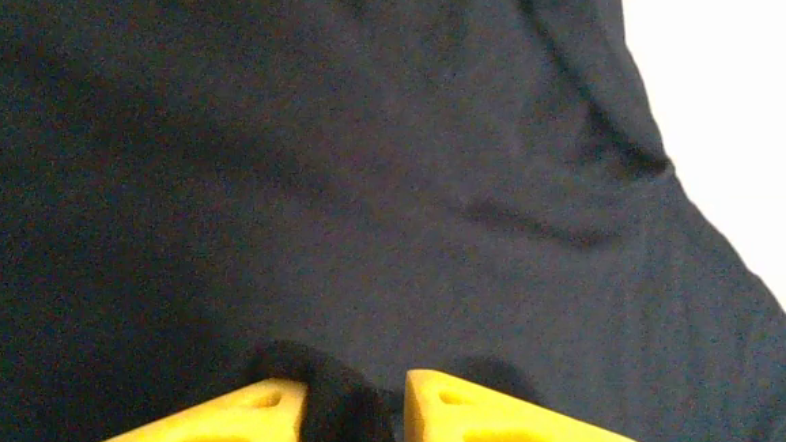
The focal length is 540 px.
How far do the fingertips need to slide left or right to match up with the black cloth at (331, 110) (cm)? Left 0.7 centimeters
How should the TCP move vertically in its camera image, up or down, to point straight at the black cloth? Up
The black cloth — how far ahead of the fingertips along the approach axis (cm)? 6.5 centimeters
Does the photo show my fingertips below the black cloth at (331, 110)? Yes
